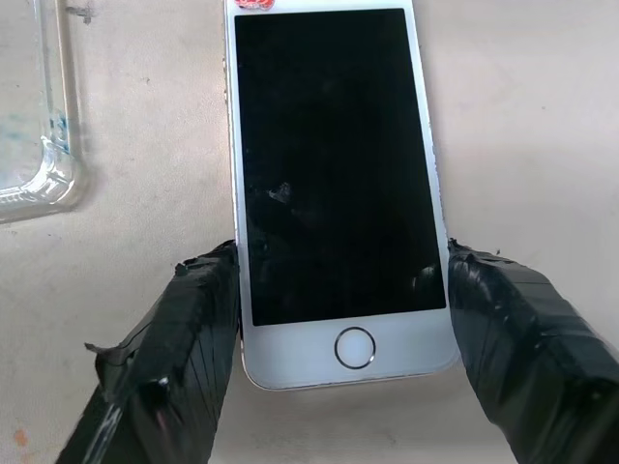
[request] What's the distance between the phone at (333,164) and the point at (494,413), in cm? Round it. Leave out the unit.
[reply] 7
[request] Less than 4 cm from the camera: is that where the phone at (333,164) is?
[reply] no
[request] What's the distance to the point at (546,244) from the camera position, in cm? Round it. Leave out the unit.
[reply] 11
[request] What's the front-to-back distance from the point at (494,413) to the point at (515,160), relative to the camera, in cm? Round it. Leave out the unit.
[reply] 4
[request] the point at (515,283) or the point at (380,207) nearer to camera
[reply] point at (515,283)
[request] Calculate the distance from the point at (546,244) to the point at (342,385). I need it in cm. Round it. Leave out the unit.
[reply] 7
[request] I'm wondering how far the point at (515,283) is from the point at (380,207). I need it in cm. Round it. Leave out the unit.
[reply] 4
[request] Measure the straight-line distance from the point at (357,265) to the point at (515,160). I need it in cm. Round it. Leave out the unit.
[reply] 6
